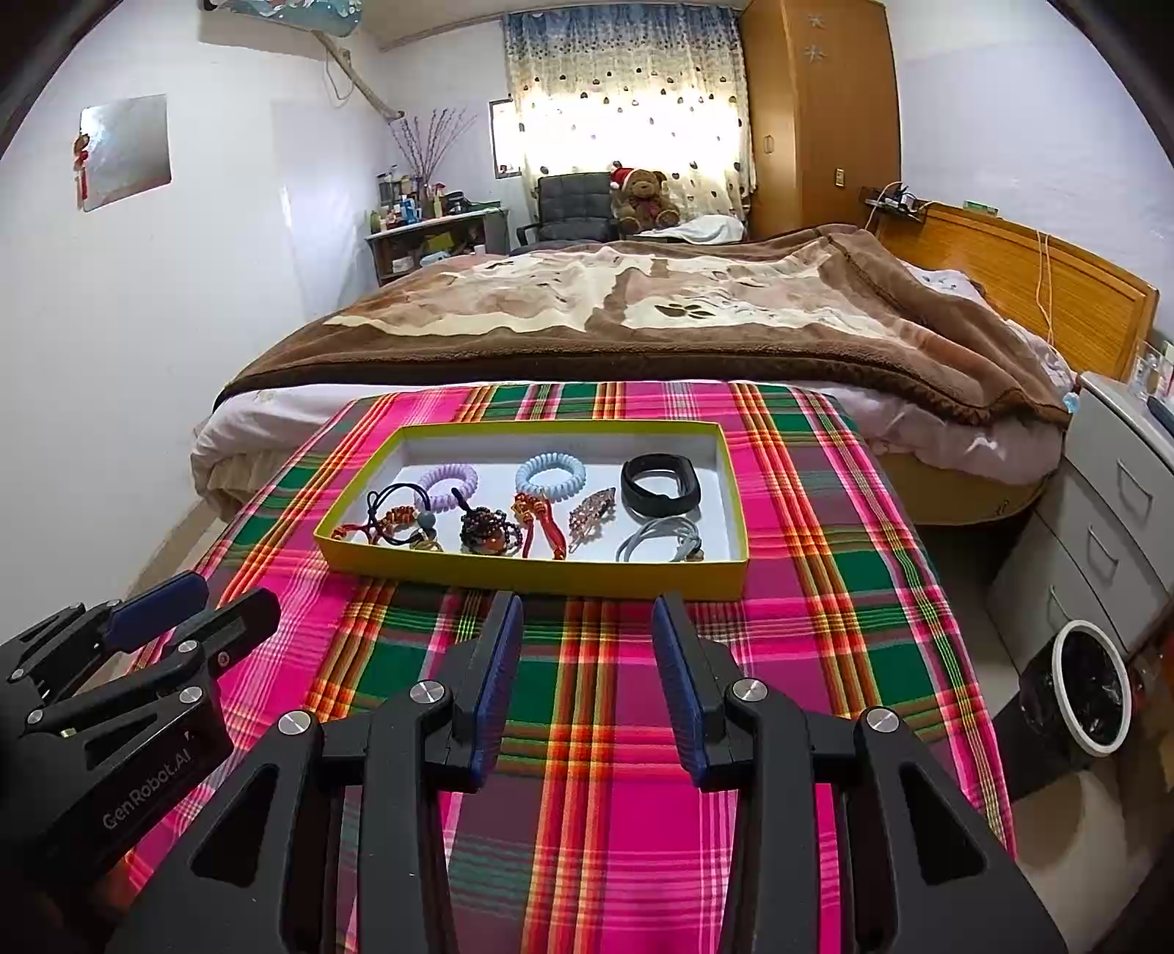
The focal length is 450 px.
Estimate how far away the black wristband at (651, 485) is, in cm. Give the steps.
Physical size: about 5.3 cm
Edges: (621, 490), (697, 480)
Size in pixels = sqrt((697 - 621)^2 + (490 - 480)^2) = 77 px
Depth = focal length * physical size / size in pixels = 450 * 5.3 / 77 = 31.0 cm
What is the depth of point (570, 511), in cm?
31.8
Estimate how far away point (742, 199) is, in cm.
208.1
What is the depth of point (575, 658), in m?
0.226
